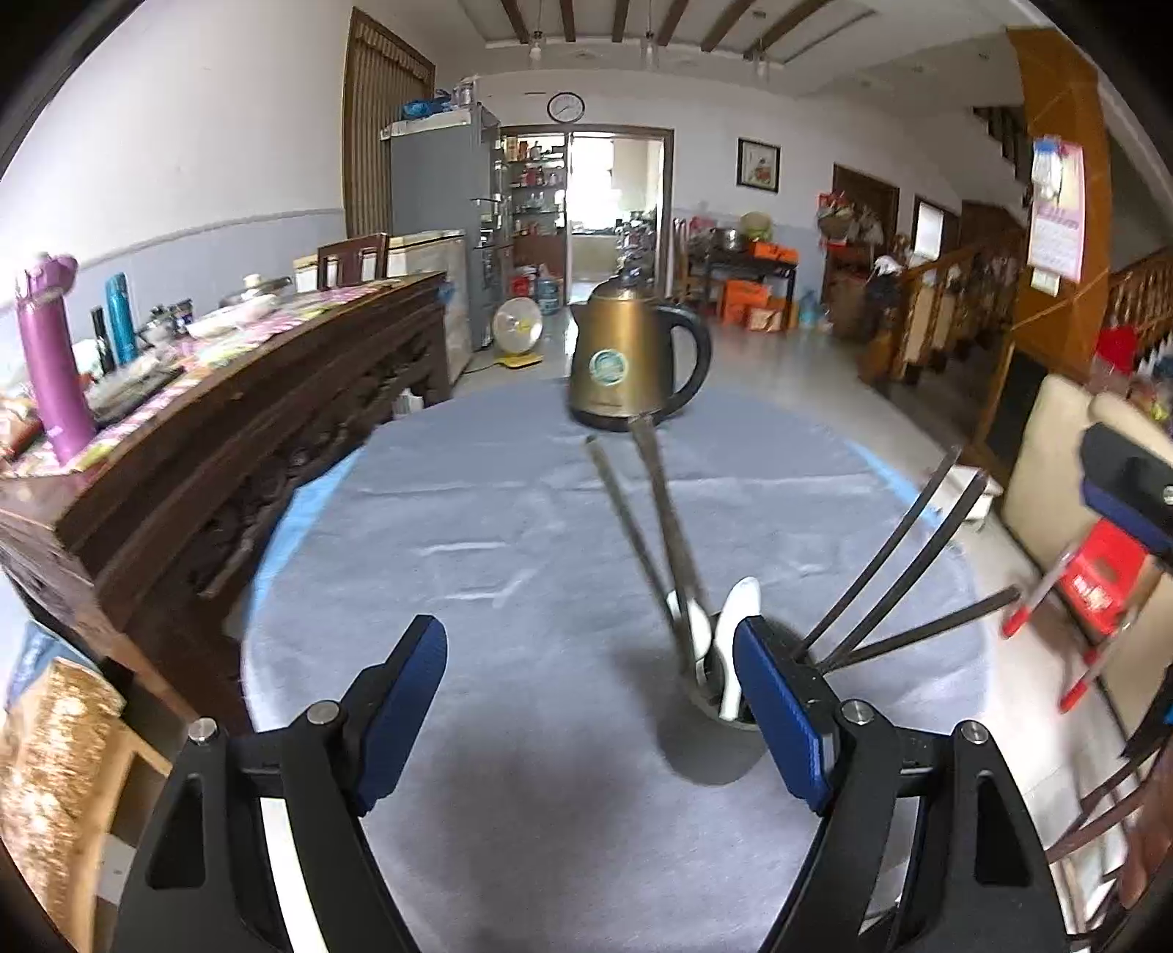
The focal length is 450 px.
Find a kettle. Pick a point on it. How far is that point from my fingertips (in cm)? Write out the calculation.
Where the fingertips would meet: at (585, 620), depth ~ 13.1 cm
Kettle: at (624, 362), depth ~ 60.0 cm
Ahead = object depth - fingertip depth = 60.0 - 13.1 = 46.9 cm
Right of the fingertips ~ 5.4 cm
Down from the fingertips ~ -22.9 cm
Total distance = sqrt(ahead**2 + right**2 + down**2) = sqrt(46.9**2 + 5.4**2 + (-22.9)**2) = 52.5 cm
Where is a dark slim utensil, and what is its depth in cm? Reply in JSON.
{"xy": [938, 541], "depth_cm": 14.5}
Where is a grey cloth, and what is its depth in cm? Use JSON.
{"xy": [539, 822], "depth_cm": 22.9}
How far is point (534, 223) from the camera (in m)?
3.954
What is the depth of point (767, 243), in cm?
343.5
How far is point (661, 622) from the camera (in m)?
0.367
